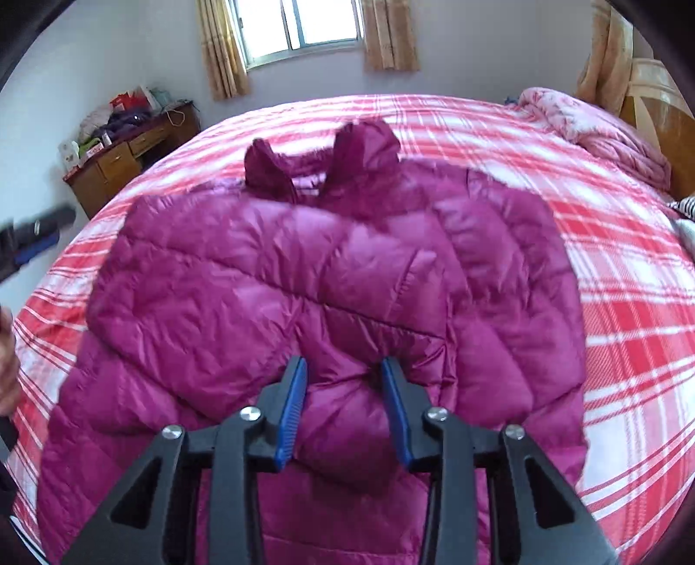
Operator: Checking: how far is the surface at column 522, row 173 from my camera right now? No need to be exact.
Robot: The estimated depth of the surface at column 522, row 173 from the camera is 30 centimeters.
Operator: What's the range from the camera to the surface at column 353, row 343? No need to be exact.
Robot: From the look of it, the surface at column 353, row 343 is 12 centimeters from the camera.
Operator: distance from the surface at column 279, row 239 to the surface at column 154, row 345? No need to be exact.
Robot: From the surface at column 279, row 239 to the surface at column 154, row 345 it is 10 centimeters.
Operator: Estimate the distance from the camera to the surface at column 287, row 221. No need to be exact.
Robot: Seen from the camera, the surface at column 287, row 221 lies at a depth of 17 centimeters.
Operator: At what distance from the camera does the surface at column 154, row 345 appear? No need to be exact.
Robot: In camera coordinates, the surface at column 154, row 345 has a depth of 13 centimeters.
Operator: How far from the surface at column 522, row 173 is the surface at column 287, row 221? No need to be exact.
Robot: distance from the surface at column 287, row 221 to the surface at column 522, row 173 is roughly 36 centimeters
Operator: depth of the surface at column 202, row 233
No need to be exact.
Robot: The surface at column 202, row 233 lies at roughly 17 centimeters from the camera.
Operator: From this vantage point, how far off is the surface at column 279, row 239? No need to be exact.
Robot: From the viewpoint of this photo, the surface at column 279, row 239 is 16 centimeters away.
